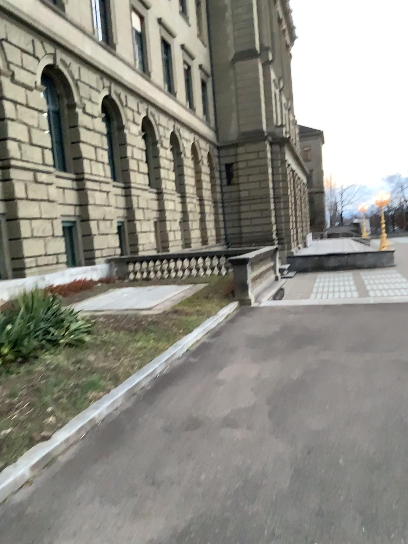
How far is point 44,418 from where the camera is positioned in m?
3.83

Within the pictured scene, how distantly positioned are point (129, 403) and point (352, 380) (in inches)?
88.5

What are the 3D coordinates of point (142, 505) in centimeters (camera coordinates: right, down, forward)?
(-36, 140, 264)

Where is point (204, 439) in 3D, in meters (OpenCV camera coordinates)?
(0.01, 1.33, 3.44)

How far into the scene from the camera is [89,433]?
3.71 metres

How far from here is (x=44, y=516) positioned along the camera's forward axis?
2592 mm

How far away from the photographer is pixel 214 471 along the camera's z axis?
2959mm

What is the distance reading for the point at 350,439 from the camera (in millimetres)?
3287

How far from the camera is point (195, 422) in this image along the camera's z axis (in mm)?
3783

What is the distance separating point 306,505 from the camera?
255cm

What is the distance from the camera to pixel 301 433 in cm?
344

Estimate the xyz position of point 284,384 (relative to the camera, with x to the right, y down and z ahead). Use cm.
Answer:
(84, 122, 462)

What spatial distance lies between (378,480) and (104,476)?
68.9 inches

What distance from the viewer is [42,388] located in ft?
14.6
